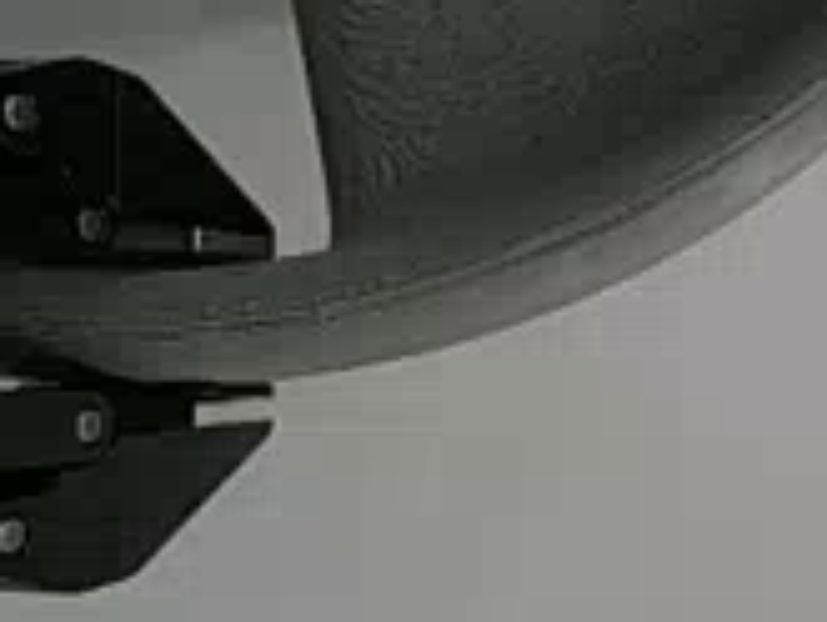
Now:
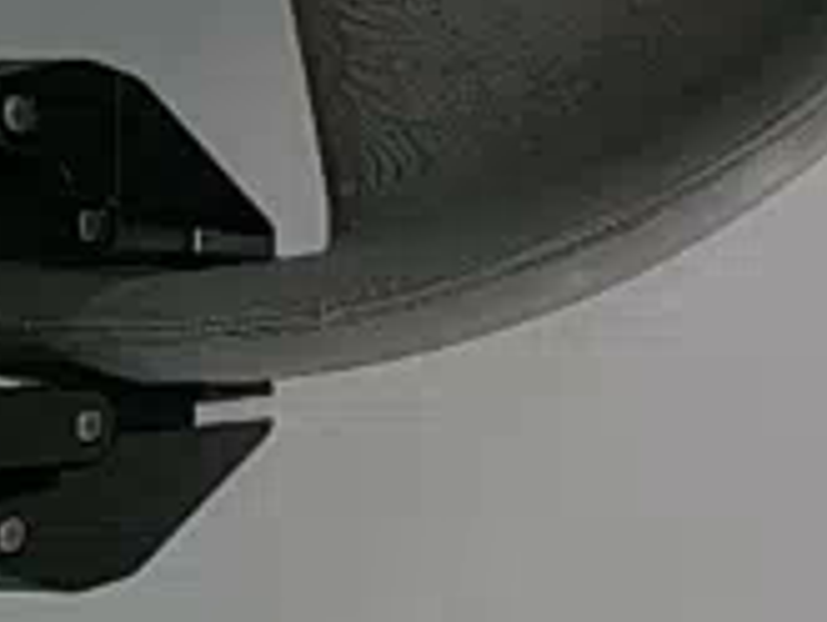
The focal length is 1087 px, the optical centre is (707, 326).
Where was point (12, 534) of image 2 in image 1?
on the gripper
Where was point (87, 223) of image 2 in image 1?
on the gripper
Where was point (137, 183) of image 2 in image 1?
on the gripper
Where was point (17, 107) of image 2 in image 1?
on the gripper
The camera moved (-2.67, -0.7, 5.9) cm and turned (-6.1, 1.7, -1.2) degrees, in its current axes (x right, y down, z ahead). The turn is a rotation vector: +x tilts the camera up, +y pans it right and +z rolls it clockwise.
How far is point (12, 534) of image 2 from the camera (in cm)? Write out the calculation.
Match in image 1: it moves with the camera, so can't triangulate
Depth by eye: about 10.8 cm
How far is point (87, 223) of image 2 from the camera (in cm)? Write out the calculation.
Match in image 1: it moves with the camera, so can't triangulate
Depth by eye: about 12.4 cm
